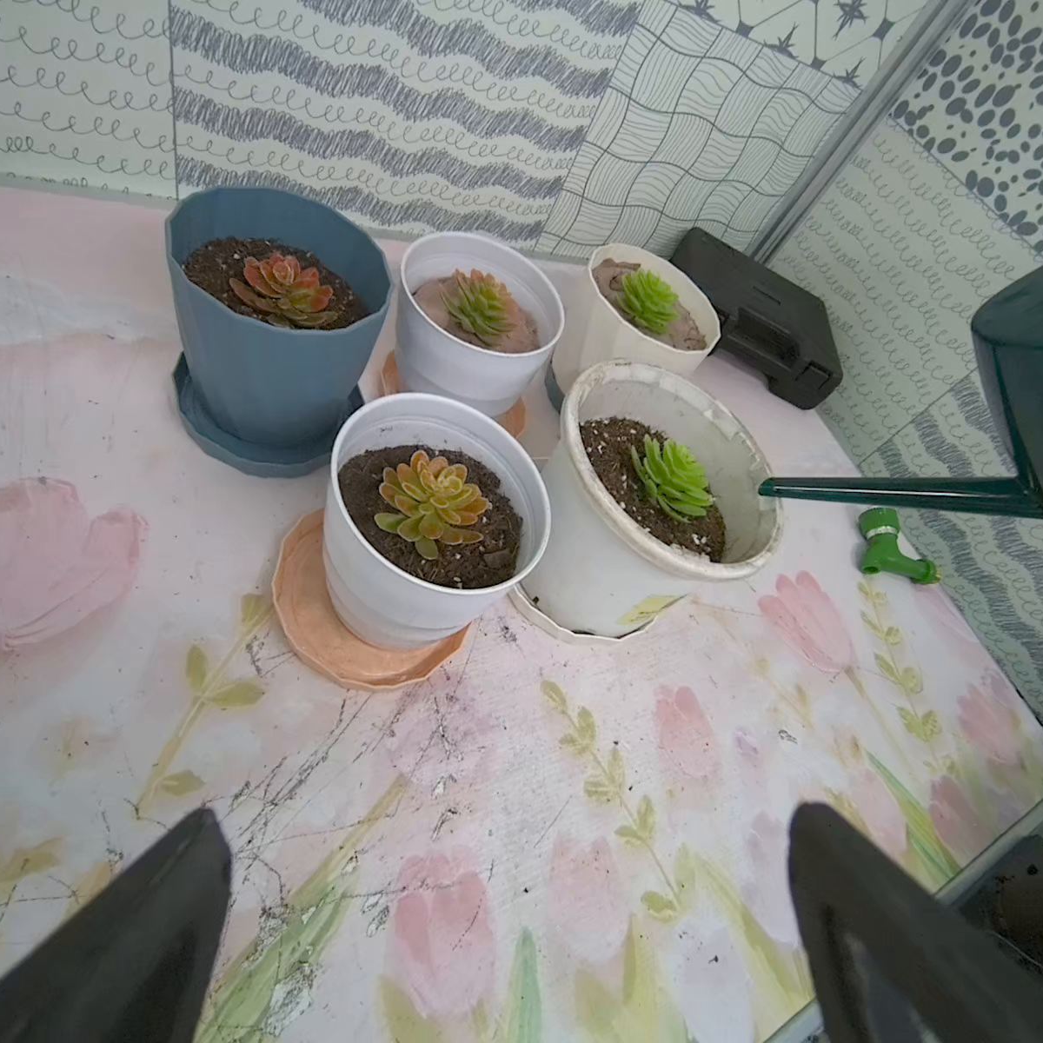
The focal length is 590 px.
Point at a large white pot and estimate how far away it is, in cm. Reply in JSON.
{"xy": [609, 577], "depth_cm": 37.7}
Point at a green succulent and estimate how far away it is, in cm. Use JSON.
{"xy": [673, 475], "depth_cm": 40.3}
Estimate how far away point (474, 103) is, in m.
0.596
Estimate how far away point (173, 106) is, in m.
0.506
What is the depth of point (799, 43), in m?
0.677
